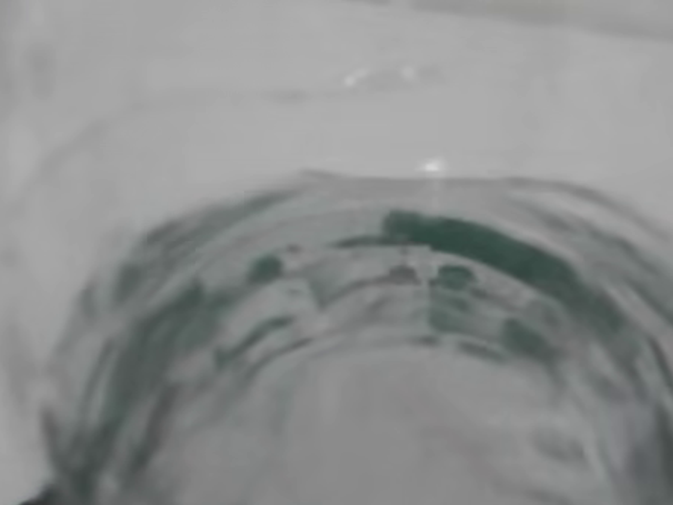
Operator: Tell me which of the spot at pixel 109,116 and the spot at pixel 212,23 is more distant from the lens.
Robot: spot at pixel 212,23
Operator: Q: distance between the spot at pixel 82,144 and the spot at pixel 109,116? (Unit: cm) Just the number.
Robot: 2.0
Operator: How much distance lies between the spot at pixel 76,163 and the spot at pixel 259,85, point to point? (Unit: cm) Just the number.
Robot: 8.2
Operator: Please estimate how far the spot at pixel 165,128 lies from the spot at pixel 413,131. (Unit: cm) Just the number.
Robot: 9.9
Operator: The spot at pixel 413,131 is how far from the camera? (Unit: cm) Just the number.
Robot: 30.7
